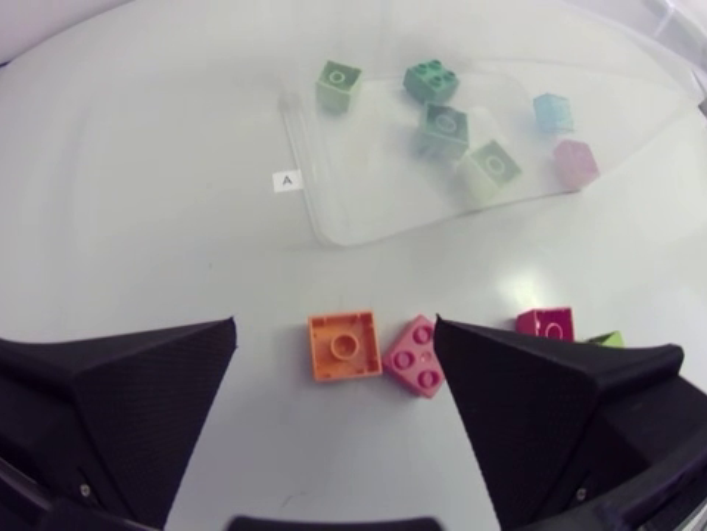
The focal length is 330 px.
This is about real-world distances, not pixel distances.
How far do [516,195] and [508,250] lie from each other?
0.045 metres

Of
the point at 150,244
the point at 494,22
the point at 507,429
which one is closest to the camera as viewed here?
the point at 507,429

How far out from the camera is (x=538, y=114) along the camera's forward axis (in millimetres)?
252

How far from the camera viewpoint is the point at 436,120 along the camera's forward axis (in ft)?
0.654

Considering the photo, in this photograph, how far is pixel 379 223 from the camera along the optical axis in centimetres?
19.9

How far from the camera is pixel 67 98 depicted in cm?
21.5

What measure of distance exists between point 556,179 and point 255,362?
0.830 feet

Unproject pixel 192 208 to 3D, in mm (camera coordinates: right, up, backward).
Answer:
(-101, 35, -190)

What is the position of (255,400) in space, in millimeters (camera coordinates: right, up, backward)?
(-50, -72, -161)

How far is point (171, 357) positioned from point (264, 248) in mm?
125

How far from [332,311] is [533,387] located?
0.429 ft

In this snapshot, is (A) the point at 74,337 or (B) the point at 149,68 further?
(B) the point at 149,68

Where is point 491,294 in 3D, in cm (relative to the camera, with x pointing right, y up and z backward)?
(8.4, -1.8, -19.2)

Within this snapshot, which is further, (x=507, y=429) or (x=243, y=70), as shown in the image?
(x=243, y=70)

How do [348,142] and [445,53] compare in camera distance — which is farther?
[445,53]

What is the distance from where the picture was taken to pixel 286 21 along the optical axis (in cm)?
26.4

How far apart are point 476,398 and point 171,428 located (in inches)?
3.00

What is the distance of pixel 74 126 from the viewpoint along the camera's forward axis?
8.03 inches

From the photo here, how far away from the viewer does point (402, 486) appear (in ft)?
0.502

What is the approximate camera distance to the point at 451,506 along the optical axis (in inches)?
5.90

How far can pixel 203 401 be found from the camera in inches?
3.23

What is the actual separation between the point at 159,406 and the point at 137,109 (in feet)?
0.852

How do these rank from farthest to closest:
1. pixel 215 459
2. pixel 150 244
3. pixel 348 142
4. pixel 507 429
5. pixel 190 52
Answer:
pixel 190 52
pixel 348 142
pixel 150 244
pixel 215 459
pixel 507 429
